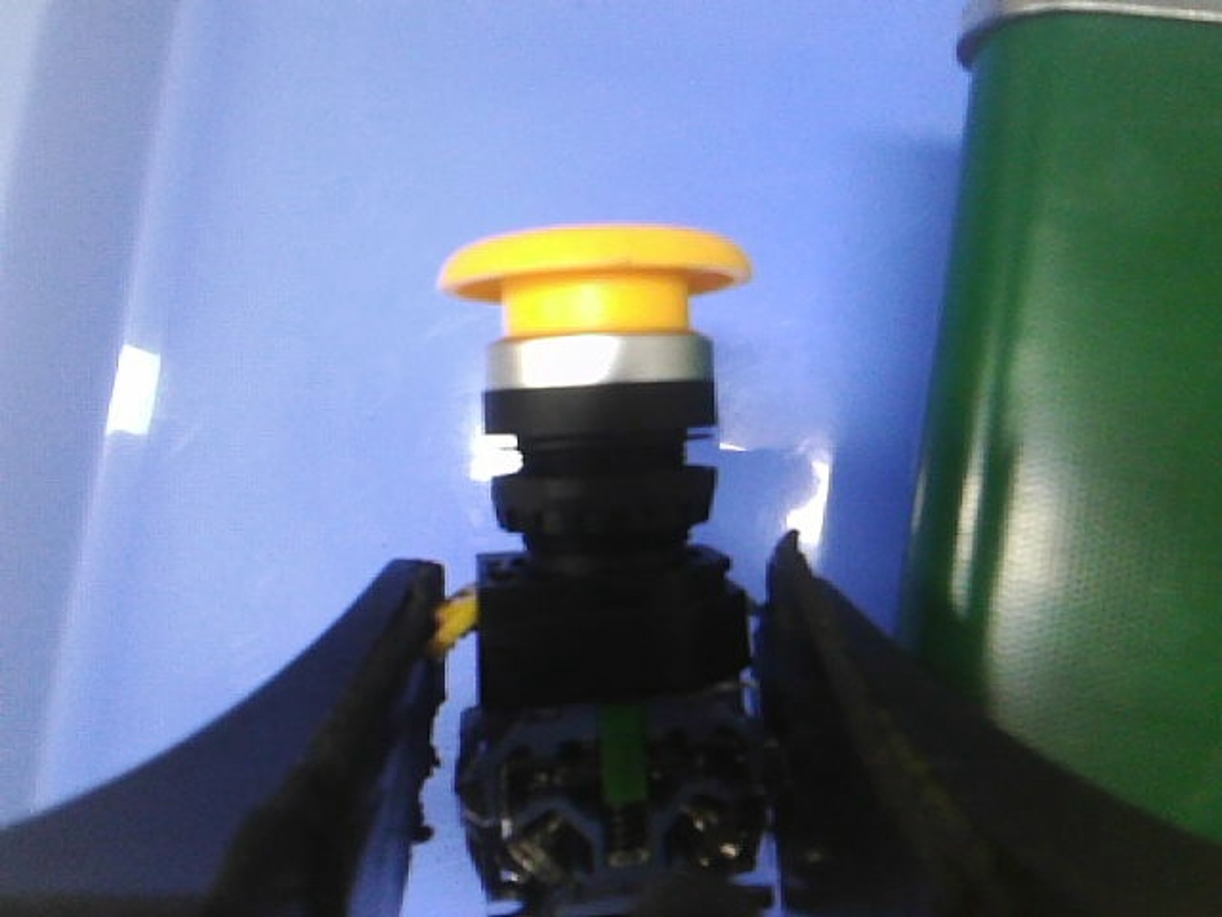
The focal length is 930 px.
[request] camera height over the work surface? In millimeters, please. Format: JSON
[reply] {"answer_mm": 183}
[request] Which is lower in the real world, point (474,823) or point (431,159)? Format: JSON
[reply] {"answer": "point (431,159)"}
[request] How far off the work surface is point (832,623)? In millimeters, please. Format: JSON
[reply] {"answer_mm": 77}
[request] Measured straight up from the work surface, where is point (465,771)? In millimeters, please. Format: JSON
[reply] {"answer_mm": 78}
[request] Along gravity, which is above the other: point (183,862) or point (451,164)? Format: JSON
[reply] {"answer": "point (183,862)"}
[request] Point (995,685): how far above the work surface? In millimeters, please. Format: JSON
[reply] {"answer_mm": 61}
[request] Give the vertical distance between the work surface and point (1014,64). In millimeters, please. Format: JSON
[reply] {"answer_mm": 61}
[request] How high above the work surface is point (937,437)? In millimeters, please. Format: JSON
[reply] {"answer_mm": 55}
